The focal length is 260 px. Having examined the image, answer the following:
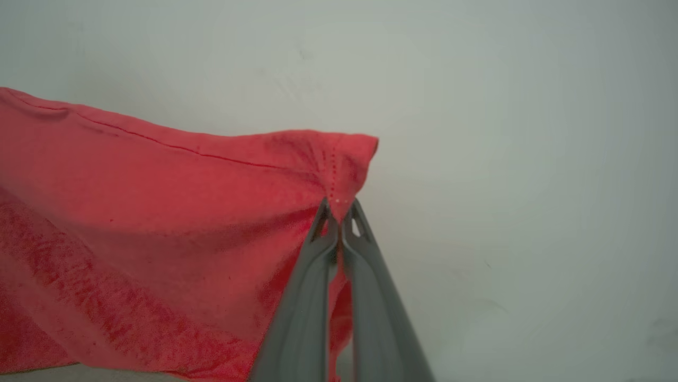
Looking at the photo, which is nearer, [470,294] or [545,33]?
[545,33]

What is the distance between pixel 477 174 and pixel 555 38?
13.0 cm

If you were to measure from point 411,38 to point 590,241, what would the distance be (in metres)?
0.24

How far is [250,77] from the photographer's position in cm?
25.3

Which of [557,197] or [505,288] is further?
[505,288]

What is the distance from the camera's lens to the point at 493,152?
21.5 cm

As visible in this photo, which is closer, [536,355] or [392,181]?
[392,181]

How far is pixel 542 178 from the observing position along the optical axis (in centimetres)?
21.3

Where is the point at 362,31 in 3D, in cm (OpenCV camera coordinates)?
(2.1, -13.4, 22.0)

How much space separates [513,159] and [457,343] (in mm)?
242

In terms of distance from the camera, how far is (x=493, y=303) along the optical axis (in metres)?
0.28

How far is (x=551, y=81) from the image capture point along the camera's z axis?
0.22m

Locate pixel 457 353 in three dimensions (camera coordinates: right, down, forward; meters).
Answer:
(0.155, 0.212, 0.326)

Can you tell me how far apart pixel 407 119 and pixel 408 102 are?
0.045 ft

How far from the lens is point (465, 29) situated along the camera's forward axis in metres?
0.22

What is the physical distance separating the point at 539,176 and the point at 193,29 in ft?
1.15

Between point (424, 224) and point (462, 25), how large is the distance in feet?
0.60

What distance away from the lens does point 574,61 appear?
21.1cm

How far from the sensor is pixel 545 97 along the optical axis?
220 millimetres

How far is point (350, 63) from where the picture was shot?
220 millimetres

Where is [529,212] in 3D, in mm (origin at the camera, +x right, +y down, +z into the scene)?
(172, 22, 227)
